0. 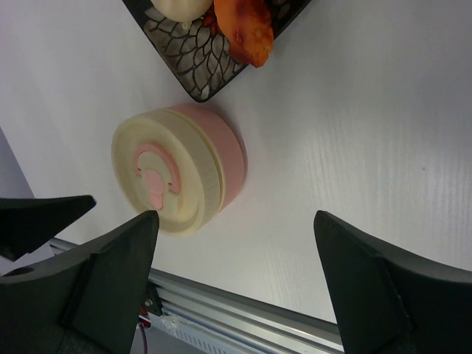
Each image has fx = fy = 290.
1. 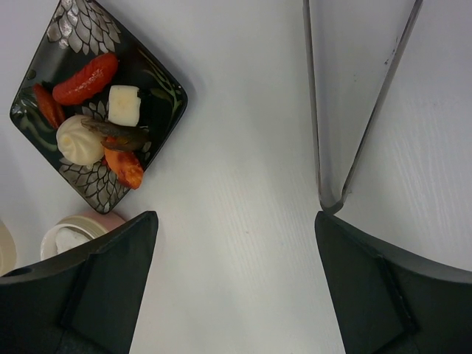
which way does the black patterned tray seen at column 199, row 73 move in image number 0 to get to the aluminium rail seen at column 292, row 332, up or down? down
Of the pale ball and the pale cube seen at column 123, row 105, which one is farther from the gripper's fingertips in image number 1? the pale ball
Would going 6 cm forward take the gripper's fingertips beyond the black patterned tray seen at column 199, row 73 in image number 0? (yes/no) no
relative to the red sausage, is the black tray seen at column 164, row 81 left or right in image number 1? right
